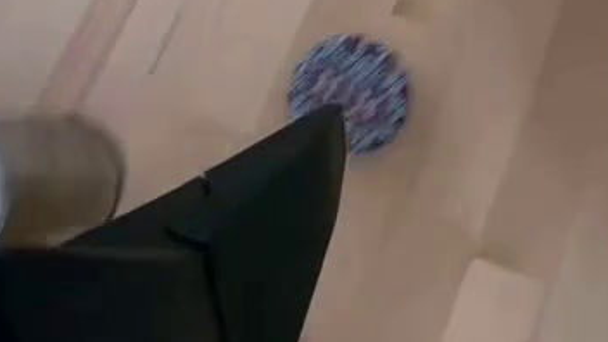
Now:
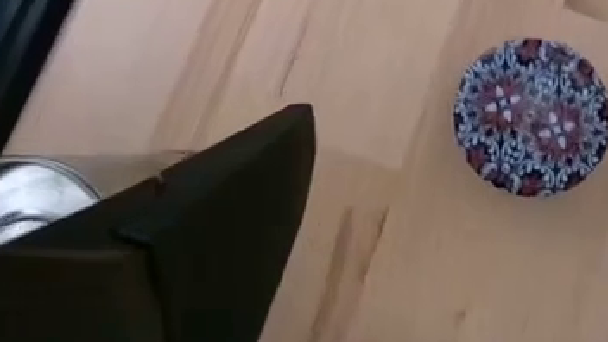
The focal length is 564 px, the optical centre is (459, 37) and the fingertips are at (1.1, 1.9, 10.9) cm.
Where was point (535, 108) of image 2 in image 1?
[353, 87]
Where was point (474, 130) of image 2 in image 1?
[304, 102]
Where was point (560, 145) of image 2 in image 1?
[368, 116]
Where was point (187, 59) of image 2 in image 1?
[75, 32]
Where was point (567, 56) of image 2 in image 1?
[379, 49]
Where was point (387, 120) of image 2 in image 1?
[244, 92]
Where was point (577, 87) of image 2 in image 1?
[385, 73]
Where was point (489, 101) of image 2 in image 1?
[318, 80]
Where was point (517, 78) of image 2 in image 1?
[341, 64]
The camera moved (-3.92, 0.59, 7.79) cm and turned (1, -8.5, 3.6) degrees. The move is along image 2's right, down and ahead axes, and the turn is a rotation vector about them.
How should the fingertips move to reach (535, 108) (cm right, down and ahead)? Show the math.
Match in image 1: (353, 87)
Lens distortion: small
Without the rotation = (353, 87) rotated by (-1, 8.5, -3.6) degrees = (441, 100)
Parallax in x = 441 − 535 = -94 px
Pixels from centre = 441 − 459 = -18 px
Depth = (focal length × move right − pixels from centre × move ahead) / parallax = (564 × (-3.92) − (-18) × 7.79) / (-94) = (-2210.88 − (-140.22)) / (-94) = -2070.66 / (-94) = 22.0 cm
Right of the camera = (x − centre x) × depth / focal length = (535 − 459) × 22.0 / 564 = 3.0 cm
Down from the camera = (y − centre y) × depth / focal length = (108 − 37) × 22.0 / 564 = 2.8 cm
Offset = (right, down, depth) − fingertips = (3.0, 2.8, 22.0) − (1.1, 1.9, 10.9) = (1.9, 0.9, 11.1) cm
Between the fingers? no
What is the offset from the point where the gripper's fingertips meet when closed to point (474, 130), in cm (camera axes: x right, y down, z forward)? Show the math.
Match in image 1: (304, 102)
Lens distortion: small
Without the rotation = (304, 102) rotated by (-1, 8.5, -3.6) degrees = (395, 117)
Parallax in x = 395 − 474 = -79 px
Pixels from centre = 395 − 459 = -64 px
Depth = (focal length × move right − pixels from centre × move ahead) / parallax = (564 × (-3.92) − (-64) × 7.79) / (-79) = (-2210.88 − (-498.56)) / (-79) = -1712.32 / (-79) = 21.7 cm
Right of the camera = (x − centre x) × depth / focal length = (474 − 459) × 21.7 / 564 = 0.6 cm
Down from the camera = (y − centre y) × depth / focal length = (130 − 37) × 21.7 / 564 = 3.6 cm
Offset = (right, down, depth) − fingertips = (0.6, 3.6, 21.7) − (1.1, 1.9, 10.9) = (-0.5, 1.7, 10.8) cm
Between the fingers? no
